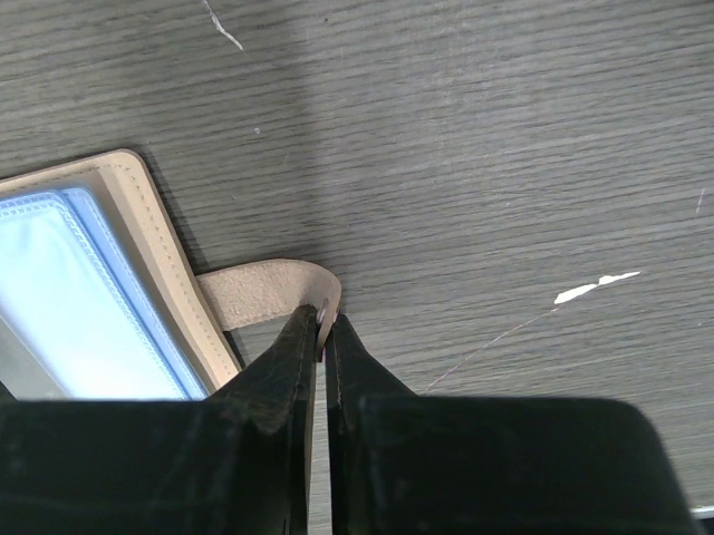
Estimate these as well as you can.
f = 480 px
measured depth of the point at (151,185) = 12.1 centimetres.
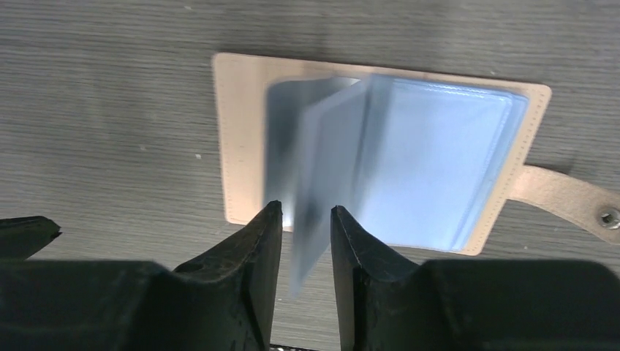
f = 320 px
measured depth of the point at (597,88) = 14.4 centimetres.
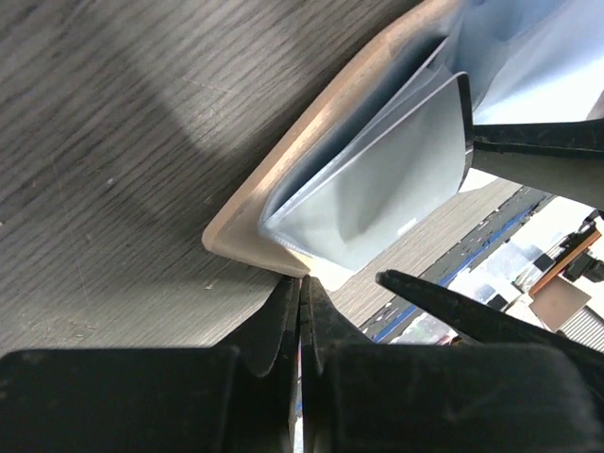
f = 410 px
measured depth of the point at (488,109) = 13.2 centimetres.
